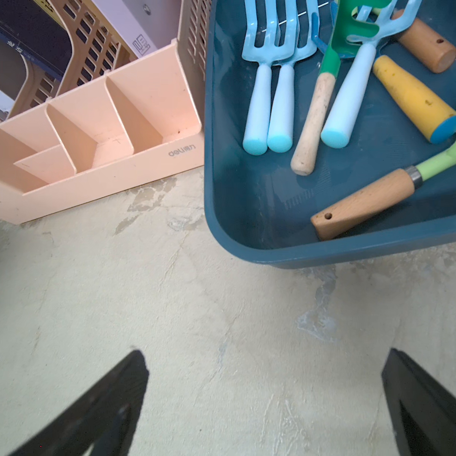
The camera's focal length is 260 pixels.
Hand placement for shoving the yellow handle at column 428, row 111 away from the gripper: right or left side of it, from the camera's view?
Left
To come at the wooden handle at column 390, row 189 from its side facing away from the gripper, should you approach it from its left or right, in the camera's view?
Right
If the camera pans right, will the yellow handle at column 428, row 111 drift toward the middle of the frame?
Yes
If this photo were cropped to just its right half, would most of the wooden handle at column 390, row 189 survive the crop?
Yes
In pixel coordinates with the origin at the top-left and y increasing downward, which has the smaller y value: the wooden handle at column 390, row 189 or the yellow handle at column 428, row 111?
The yellow handle
